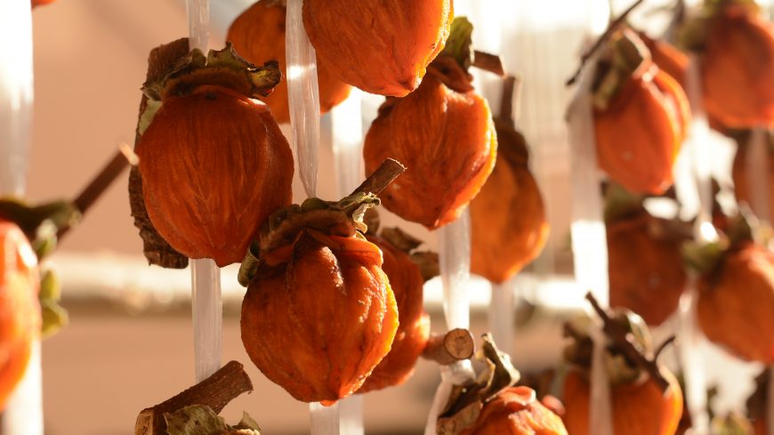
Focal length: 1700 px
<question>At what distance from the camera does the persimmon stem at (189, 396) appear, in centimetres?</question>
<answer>59.0 centimetres</answer>
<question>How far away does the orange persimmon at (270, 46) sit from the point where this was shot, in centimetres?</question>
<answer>65.8 centimetres</answer>
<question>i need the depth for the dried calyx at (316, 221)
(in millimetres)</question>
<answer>592 millimetres</answer>
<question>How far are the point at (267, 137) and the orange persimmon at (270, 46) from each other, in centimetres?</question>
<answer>7.9 centimetres</answer>
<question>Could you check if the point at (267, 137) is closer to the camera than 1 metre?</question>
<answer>yep</answer>
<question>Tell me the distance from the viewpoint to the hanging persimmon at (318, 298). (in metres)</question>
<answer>0.579 metres</answer>
